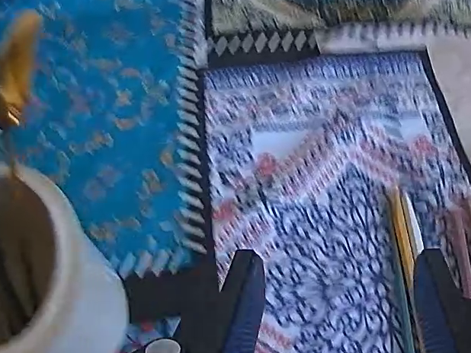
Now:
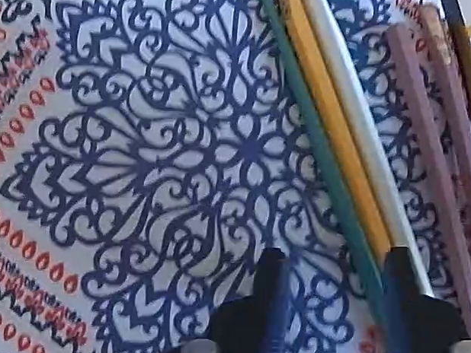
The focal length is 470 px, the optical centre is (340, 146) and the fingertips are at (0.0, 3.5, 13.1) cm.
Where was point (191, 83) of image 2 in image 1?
[347, 246]
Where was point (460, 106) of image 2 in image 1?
out of view
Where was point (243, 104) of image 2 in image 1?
[374, 256]
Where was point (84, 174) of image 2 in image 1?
[294, 290]
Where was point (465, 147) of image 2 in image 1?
out of view
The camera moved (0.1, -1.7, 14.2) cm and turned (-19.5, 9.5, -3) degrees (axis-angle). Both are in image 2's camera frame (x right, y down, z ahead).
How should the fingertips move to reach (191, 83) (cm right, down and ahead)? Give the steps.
Match in image 1: (347, 246)
Lens distortion: small
Corrected for the turn = (347, 246) rotated by (19.5, -9.5, 3) degrees = (267, 82)
Shift in x = 267 − 191 = 76 px
Pixels from centre = 267 − 340 = -73 px
Depth = (focal length × move right − pixels from centre × move ahead) ÷ shift = (470 × 0.1 − (-73) × 14.2) ÷ 76 = (47 − (-1036.6)) ÷ 76 = 1083.6 ÷ 76 = 14.3 cm
Right of the camera ≈ -4.7 cm
Down from the camera ≈ -2.0 cm
From the fingertips = (right, down, depth) − fingertips = (-4.7, -2.0, 14.3) − (0.0, 3.5, 13.1) = (-4.7, -5.5, 1.2) cm
Would closing now pinch that exact spot? no
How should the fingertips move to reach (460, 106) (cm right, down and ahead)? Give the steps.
Match in image 1: out of view, so can't triangulate
Estimated depth ≈ 15.2 cm
Right of the camera = (x − centre x) × depth ÷ focal length = (460 − 340) × 15.2 ÷ 470 = 3.9 cm
Down from the camera = (y − centre y) × depth ÷ focal length = (106 − 146) × 15.2 ÷ 470 = -1.3 cm
From the fingertips = (right, down, depth) − fingertips = (3.9, -1.3, 15.2) − (0.0, 3.5, 13.1) = (3.9, -4.8, 2.1) cm
Would closing now pinch that exact spot? no
